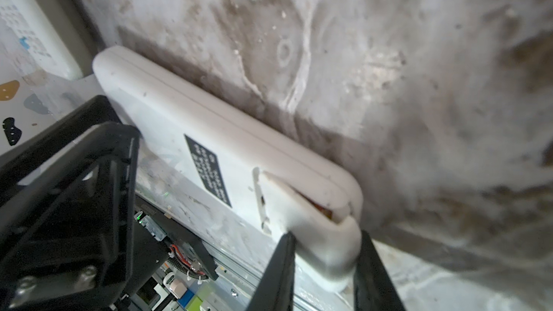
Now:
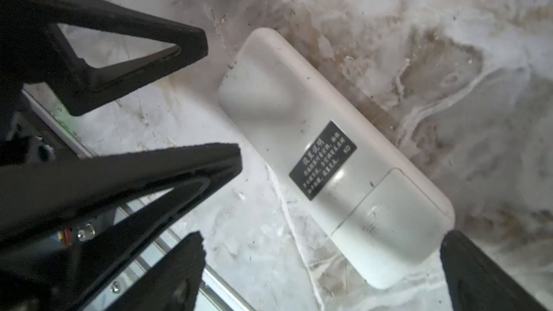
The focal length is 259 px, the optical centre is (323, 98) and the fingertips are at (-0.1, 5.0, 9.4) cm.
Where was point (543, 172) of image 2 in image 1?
[465, 133]
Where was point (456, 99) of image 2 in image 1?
[305, 74]
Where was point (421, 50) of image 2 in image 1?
[237, 32]
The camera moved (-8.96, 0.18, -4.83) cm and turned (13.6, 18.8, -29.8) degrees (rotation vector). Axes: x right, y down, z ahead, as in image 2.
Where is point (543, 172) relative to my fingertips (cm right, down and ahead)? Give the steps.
In image 1: (465, 133)
Lens distortion: small
Corrected for the turn = (465, 133) rotated by (-13.6, -18.8, 29.8) degrees = (329, 235)
Shift in x = 329 - 543 = -214 px
Pixels from centre = 329 - 323 = 6 px
Depth = (focal length * move right - pixels from centre * move ahead) / shift = (259 * (-8.96) - 6 * (-4.83)) / (-214) = (-2320.64 - (-28.98)) / (-214) = -2291.66 / (-214) = 10.7 cm
Right of the camera: about 9.1 cm
Down from the camera: about 2.9 cm
Offset = (right, down, depth) - fingertips = (9.1, 2.9, 10.7) - (-0.1, 5.0, 9.4) = (9.2, -2.1, 1.3) cm
Between the fingers? no
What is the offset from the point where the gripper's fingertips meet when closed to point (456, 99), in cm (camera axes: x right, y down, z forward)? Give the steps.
In image 1: (305, 74)
Lens distortion: small
Corrected for the turn = (305, 74) rotated by (-13.6, -18.8, 29.8) degrees = (217, 105)
Shift in x = 217 - 456 = -239 px
Pixels from centre = 217 - 323 = -106 px
Depth = (focal length * move right - pixels from centre * move ahead) / shift = (259 * (-8.96) - (-106) * (-4.83)) / (-239) = (-2320.64 - 511.98) / (-239) = -2832.62 / (-239) = 11.9 cm
Right of the camera = (x - centre x) * depth / focal length = (456 - 323) * 11.9 / 259 = 6.1 cm
Down from the camera = (y - centre y) * depth / focal length = (99 - 98) * 11.9 / 259 = 0.0 cm
Offset = (right, down, depth) - fingertips = (6.1, 0.0, 11.9) - (-0.1, 5.0, 9.4) = (6.2, -5.0, 2.5) cm
Between the fingers? no
